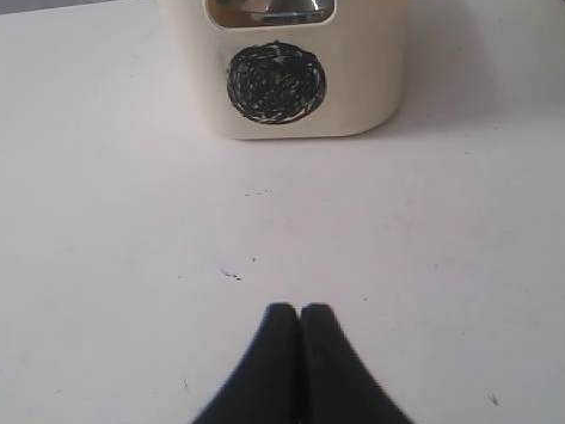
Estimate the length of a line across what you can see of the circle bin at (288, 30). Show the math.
True size ~ 15.5 cm
Opposite edges: (171, 34), (405, 34)
Size in the image = 405 - 171 = 234 px
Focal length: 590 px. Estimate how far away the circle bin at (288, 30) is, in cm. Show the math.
Distance from the camera = focal length * true size / size in the image = 590 * 15.5 / 234 = 39.1 cm
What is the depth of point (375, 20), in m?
0.364
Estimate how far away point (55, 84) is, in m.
0.545
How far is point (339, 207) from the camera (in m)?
0.368
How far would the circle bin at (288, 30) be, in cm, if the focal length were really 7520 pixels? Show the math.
Distance from the camera = focal length * true size / size in the image = 7520 * 15.5 / 234 = 498.1 cm
